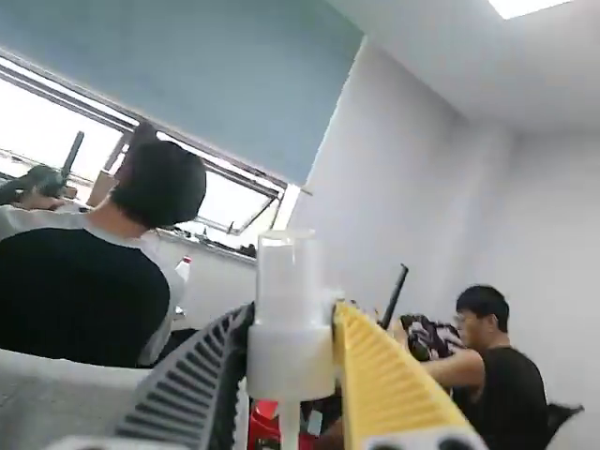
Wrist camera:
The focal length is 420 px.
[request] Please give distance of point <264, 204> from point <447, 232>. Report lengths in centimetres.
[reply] 140.4 centimetres
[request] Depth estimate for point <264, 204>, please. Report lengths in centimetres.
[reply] 255.4 centimetres
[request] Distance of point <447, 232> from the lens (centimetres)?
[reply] 308.8 centimetres
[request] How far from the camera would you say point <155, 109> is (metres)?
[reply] 2.057 metres
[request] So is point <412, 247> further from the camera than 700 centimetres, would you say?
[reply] no
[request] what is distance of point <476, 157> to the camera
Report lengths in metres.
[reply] 3.106 metres
